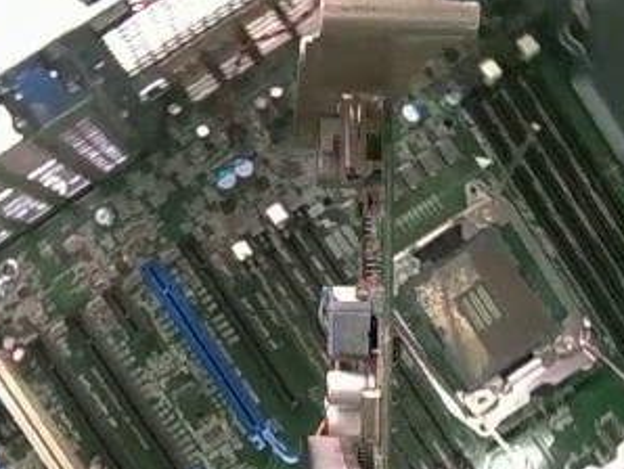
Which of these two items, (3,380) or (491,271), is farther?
(491,271)

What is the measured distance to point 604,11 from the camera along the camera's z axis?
1.096ft

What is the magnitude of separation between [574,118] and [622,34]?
6.4 centimetres

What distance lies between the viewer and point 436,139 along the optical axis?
38.6 centimetres

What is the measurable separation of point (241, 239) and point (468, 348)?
0.378 feet

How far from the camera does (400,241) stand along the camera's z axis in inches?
15.01

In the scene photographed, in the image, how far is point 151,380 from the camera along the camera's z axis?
372 millimetres

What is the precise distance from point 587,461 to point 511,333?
71 mm

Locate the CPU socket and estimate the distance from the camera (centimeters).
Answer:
[488, 296], 38.0 centimeters

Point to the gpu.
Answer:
(348,444)

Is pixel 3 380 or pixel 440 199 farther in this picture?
pixel 440 199

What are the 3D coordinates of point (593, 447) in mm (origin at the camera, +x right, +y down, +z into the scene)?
(132, 100, 378)

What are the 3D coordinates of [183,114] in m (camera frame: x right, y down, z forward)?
(-0.058, -0.053, 0.380)

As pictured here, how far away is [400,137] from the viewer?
38.4 centimetres

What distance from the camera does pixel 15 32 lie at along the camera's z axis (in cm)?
23.1

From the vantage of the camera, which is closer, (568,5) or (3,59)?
(3,59)

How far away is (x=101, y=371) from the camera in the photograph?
367mm

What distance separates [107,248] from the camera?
1.238 ft

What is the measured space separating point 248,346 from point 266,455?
5.3cm
